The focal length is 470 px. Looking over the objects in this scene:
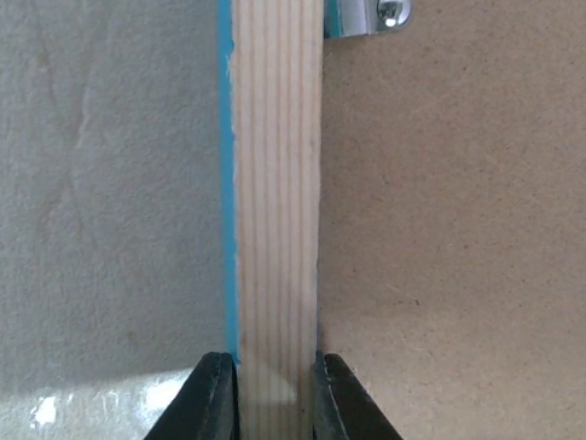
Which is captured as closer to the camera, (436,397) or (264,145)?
(264,145)

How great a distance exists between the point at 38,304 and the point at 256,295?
46mm

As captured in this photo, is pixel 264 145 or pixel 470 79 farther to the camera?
pixel 470 79

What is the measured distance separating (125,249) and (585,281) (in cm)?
10.7

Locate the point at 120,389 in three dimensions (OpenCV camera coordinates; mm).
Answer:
(-37, 37, 100)

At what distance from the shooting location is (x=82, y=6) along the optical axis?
0.081 m

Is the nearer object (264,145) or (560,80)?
(264,145)

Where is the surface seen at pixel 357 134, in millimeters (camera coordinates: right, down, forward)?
(13, -18, 98)

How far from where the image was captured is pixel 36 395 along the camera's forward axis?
96 mm

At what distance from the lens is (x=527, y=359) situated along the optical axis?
11.9cm

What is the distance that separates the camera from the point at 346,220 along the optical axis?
10.2cm

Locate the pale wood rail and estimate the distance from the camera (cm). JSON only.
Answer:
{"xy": [276, 163], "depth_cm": 7.7}

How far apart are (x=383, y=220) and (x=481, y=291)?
30 millimetres

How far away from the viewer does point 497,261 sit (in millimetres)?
110

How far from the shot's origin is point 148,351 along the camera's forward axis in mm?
99

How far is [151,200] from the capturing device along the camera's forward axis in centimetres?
9.2

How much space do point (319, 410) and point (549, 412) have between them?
0.079m

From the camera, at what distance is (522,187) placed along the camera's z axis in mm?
107
